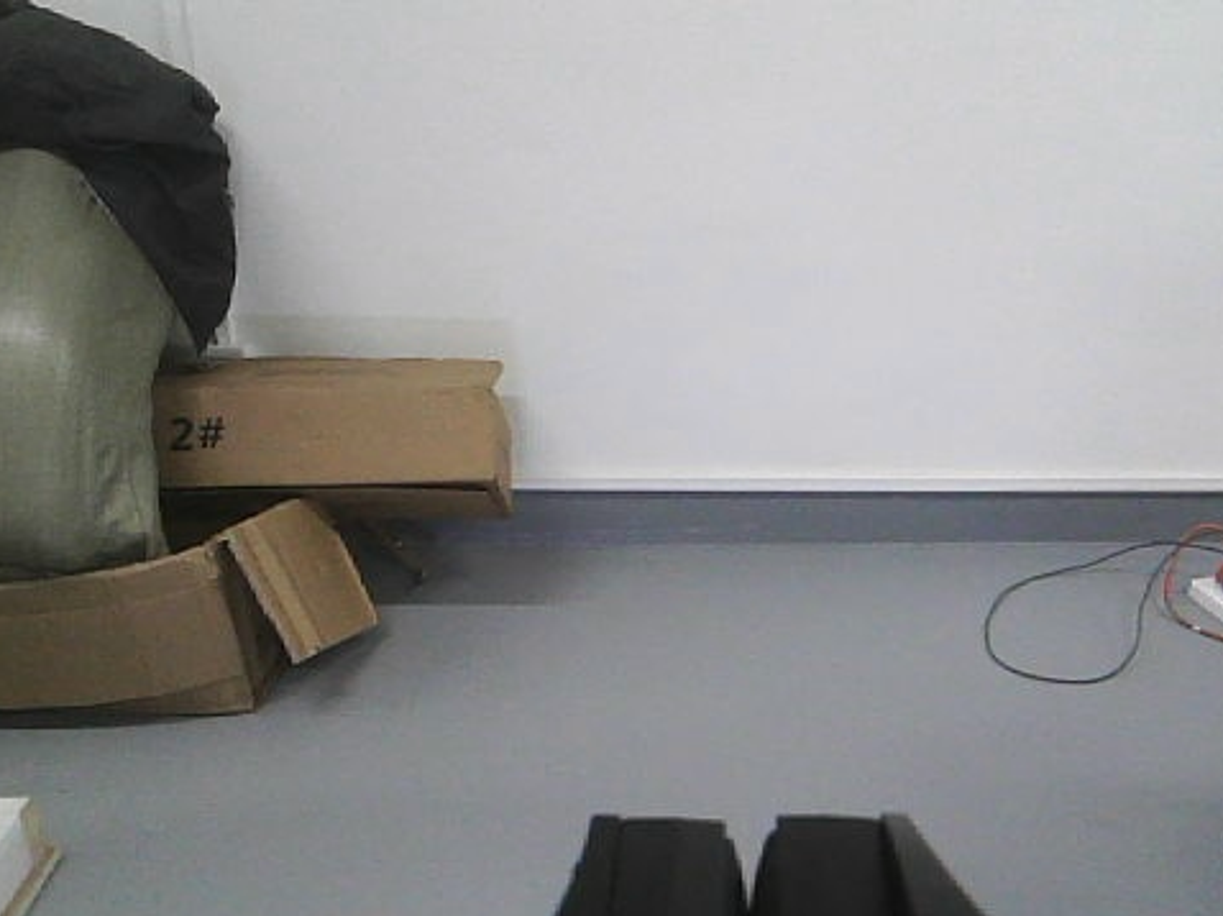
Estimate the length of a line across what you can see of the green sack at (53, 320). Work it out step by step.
Real size ≈ 56.3 cm
Edge pixels: (53, 157), (53, 571)
Apparent size = 571 − 157 = 414 px
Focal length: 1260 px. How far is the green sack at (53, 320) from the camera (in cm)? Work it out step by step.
Depth = focal length × real size ÷ apparent size = 1260 × 56.3 ÷ 414 = 171.3 cm
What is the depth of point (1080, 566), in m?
2.231
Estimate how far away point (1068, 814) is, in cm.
160.7
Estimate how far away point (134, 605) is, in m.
1.638
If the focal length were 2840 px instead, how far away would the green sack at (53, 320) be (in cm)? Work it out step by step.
Depth = focal length × real size ÷ apparent size = 2840 × 56.3 ÷ 414 = 386.2 cm
